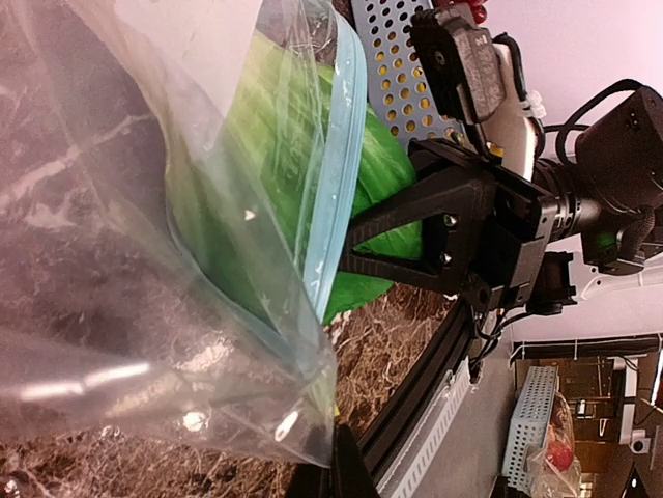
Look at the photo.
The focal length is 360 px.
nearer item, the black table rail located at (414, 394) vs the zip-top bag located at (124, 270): zip-top bag
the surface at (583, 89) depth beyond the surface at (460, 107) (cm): 34.8
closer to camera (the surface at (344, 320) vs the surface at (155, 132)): surface at (155, 132)
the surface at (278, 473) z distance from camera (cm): 17.5
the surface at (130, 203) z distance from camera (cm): 13.2
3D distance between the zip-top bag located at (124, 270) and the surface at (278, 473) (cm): 13.9
